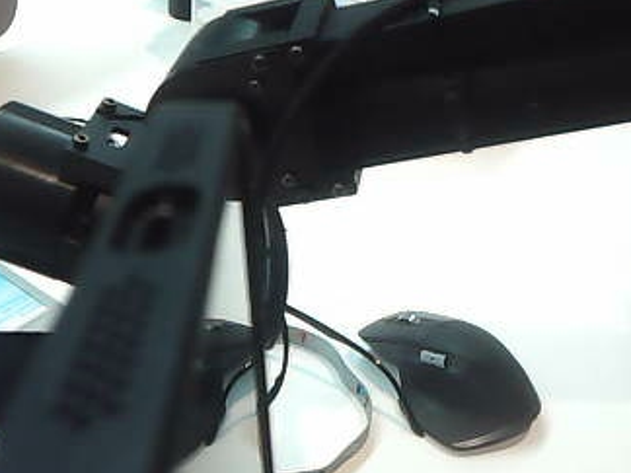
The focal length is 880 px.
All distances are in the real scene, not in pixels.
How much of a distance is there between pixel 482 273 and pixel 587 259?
9.7cm

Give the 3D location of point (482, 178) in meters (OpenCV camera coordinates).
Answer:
(0.151, -0.053, 0.803)

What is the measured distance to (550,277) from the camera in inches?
27.43

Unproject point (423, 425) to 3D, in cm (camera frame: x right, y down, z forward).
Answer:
(6.6, 11.6, 54.8)

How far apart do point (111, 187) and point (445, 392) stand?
0.299 metres

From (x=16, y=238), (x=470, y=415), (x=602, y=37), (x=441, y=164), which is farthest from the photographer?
(x=441, y=164)

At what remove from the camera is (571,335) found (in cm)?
64.4

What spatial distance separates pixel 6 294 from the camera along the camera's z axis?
0.594 m

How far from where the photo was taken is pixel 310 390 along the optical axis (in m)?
0.568

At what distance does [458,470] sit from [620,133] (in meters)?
0.500

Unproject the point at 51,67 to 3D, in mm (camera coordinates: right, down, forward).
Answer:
(-259, -167, 861)

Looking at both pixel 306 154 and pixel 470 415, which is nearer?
pixel 306 154

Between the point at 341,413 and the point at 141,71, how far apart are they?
0.469 metres

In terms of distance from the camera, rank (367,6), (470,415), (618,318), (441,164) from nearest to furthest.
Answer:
(367,6), (470,415), (618,318), (441,164)

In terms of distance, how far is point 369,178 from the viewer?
30.63 inches

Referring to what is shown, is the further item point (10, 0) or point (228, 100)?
point (10, 0)

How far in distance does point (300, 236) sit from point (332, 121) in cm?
41.1

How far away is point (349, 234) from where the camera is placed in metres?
0.707

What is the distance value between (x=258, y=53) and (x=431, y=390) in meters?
0.326

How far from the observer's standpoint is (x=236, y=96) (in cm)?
28.2

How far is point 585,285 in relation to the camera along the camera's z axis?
69.6 centimetres

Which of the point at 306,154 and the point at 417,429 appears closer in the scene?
the point at 306,154

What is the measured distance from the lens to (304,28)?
0.286 metres
